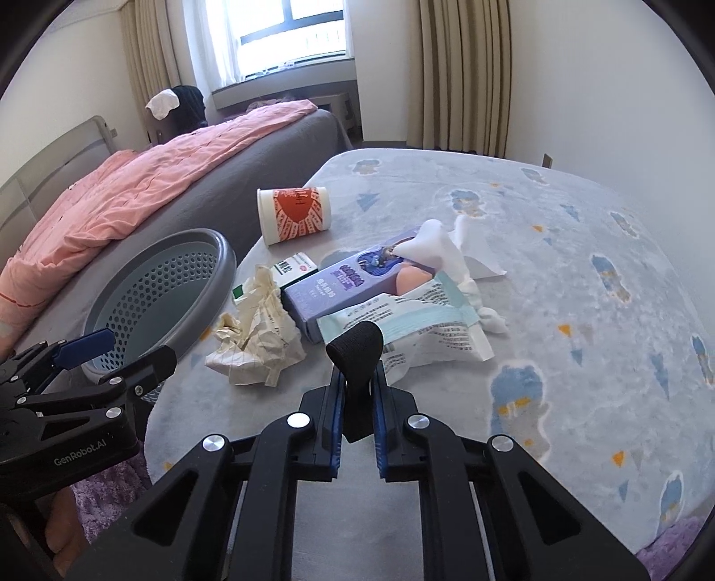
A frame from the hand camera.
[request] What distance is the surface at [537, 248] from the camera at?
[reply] 0.282 metres
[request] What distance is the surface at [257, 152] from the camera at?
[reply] 0.639 metres
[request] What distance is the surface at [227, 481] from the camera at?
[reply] 0.056 metres
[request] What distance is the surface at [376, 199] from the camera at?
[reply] 0.379 metres
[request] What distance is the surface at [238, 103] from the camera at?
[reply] 1.901 metres
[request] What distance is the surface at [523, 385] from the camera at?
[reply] 0.176 metres
